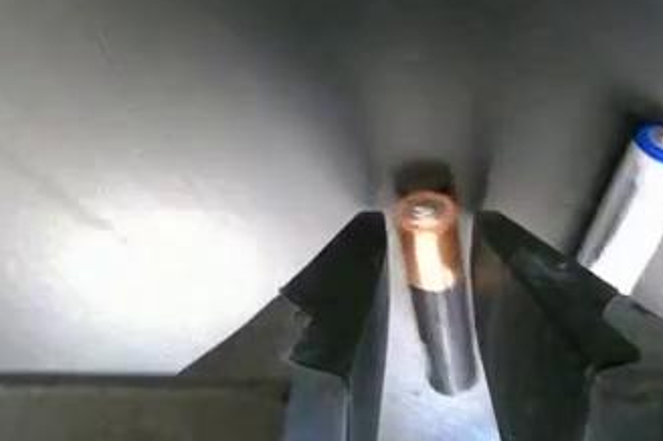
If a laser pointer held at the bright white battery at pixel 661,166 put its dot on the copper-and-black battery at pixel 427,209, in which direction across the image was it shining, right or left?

left

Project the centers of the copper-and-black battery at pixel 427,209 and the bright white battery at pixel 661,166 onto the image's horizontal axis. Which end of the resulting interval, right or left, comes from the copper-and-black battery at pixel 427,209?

left

